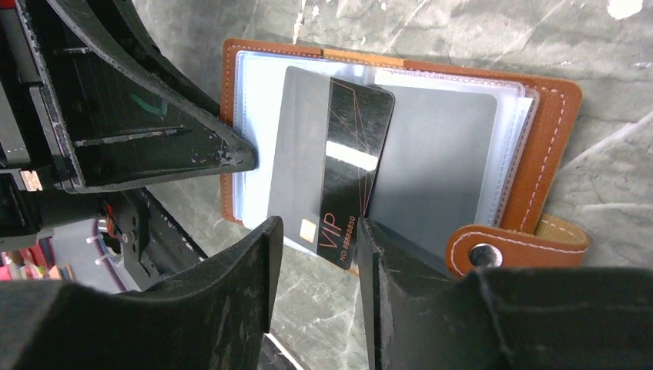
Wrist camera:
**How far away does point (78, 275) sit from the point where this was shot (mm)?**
557 millimeters.

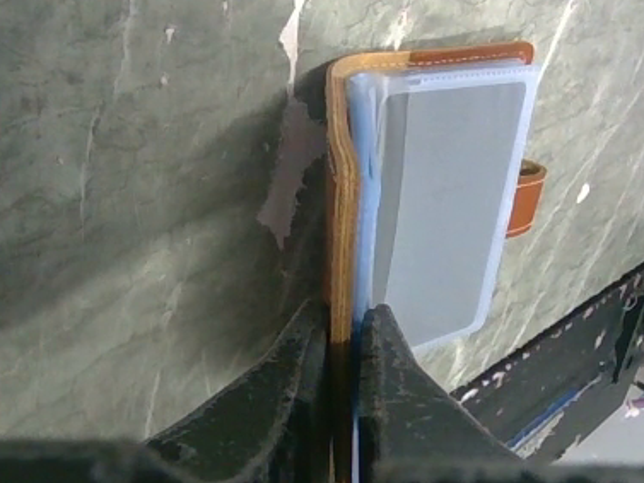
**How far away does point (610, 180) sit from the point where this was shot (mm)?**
331 millimeters.

